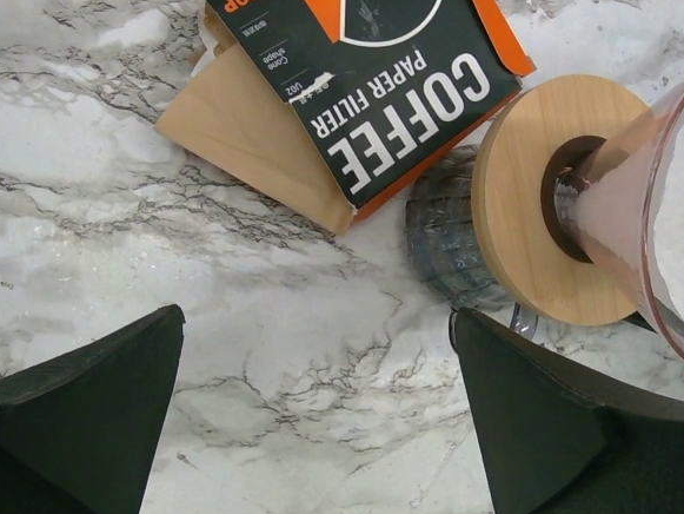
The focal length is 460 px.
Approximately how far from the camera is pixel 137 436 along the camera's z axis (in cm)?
11.4

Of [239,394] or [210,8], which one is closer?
[210,8]

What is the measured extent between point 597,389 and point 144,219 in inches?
9.61

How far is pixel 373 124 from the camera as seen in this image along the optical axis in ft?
0.809

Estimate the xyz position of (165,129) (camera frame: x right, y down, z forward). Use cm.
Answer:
(-9.3, -6.7, 24.1)

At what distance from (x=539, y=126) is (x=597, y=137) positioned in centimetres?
3.2

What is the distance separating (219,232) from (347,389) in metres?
0.127

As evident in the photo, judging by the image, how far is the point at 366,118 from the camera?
0.245 m

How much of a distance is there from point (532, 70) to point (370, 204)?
4.96 inches

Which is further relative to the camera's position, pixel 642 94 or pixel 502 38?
pixel 642 94

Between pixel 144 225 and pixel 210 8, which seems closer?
pixel 210 8

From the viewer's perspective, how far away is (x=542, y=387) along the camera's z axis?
0.087 meters

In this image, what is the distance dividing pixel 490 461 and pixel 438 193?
0.172m

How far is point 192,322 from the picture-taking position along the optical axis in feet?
0.881

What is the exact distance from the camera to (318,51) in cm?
23.5

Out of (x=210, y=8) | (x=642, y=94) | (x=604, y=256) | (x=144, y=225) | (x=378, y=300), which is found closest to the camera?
(x=604, y=256)

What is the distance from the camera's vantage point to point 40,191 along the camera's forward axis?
0.810 ft

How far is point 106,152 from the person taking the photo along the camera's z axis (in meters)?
0.257

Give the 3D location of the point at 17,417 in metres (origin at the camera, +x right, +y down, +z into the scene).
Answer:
(-0.051, 0.025, 0.072)

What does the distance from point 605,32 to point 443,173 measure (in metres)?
0.213

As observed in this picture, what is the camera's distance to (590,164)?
0.191 meters

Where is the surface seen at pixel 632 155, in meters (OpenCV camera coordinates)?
(0.094, -0.033, 0.148)

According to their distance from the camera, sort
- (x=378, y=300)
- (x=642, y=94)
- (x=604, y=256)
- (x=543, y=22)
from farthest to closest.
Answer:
1. (x=642, y=94)
2. (x=543, y=22)
3. (x=378, y=300)
4. (x=604, y=256)
